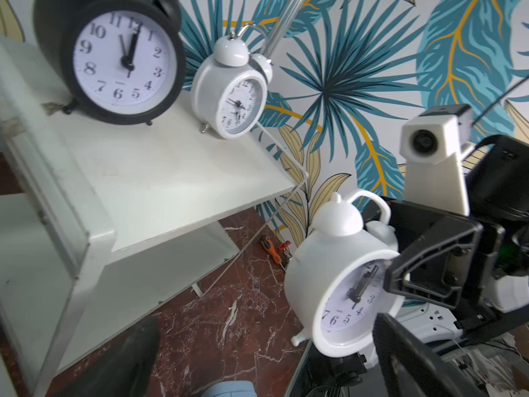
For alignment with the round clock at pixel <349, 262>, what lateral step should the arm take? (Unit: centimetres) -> 5.2 right
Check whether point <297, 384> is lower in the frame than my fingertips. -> yes
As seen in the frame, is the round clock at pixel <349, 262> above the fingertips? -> yes
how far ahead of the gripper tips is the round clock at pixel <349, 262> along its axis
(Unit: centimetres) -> 4.5
